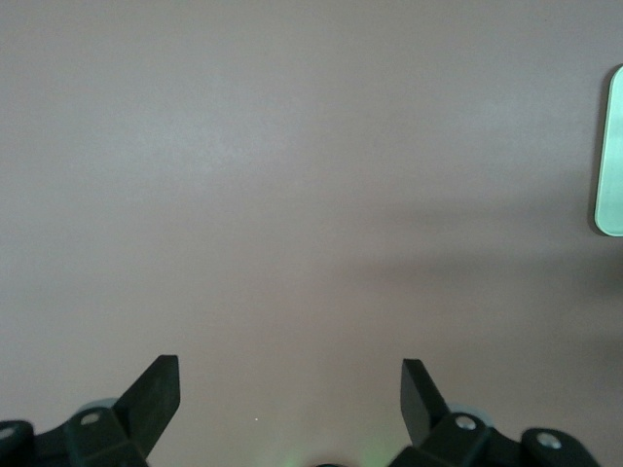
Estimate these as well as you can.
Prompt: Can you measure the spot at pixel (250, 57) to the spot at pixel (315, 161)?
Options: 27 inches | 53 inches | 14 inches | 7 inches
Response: 7 inches

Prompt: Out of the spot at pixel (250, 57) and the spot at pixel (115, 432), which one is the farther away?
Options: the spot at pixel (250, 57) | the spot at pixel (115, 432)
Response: the spot at pixel (250, 57)

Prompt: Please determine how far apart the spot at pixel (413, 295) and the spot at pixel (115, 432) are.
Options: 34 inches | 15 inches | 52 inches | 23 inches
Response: 23 inches

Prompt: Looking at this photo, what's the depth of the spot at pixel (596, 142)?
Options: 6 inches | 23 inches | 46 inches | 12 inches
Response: 23 inches

